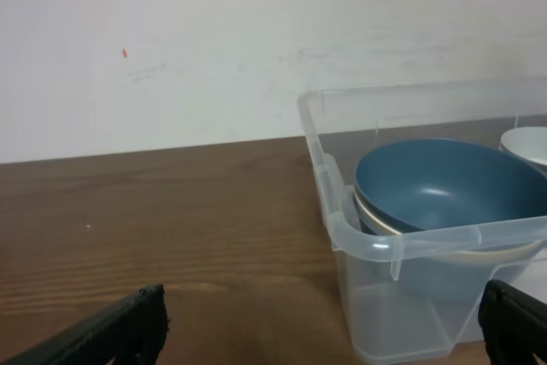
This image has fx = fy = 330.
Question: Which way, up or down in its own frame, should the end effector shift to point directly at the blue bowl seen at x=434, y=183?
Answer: Down.

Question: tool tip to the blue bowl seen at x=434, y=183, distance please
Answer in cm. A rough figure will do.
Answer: About 29 cm.

